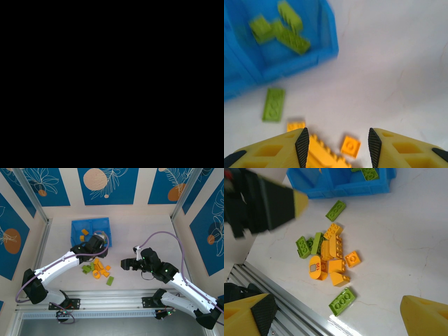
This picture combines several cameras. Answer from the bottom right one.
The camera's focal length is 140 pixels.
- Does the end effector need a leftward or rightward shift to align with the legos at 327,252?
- Left.
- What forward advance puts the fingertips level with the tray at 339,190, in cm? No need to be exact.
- Approx. 34 centimeters.
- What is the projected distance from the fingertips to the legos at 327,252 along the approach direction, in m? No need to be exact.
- Approx. 0.25 meters.
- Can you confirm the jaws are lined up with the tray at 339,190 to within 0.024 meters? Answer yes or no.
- No.
